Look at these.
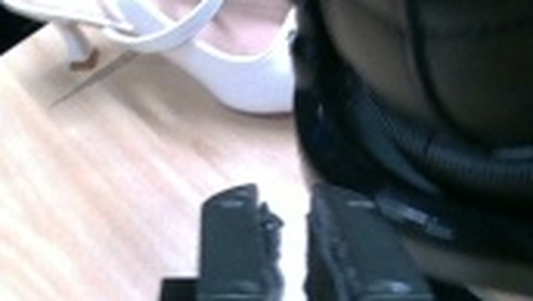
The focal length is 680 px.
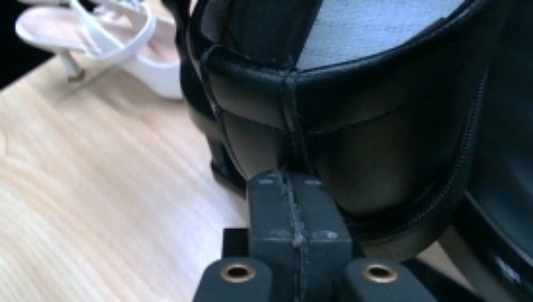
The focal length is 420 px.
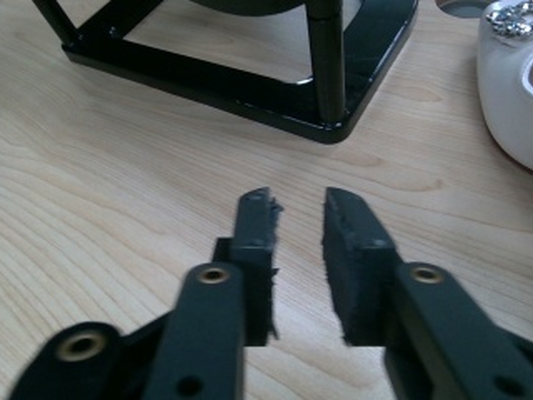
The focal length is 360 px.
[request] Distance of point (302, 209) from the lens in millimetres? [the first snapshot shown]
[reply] 318 mm
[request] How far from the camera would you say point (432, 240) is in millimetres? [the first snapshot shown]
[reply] 175 mm
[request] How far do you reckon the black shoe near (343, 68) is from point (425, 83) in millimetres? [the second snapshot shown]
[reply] 20 mm
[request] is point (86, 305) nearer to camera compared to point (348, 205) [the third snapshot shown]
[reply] nope
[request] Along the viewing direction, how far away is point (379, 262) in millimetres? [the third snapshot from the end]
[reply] 83 mm
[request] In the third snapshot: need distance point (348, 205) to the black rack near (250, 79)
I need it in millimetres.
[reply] 172 mm
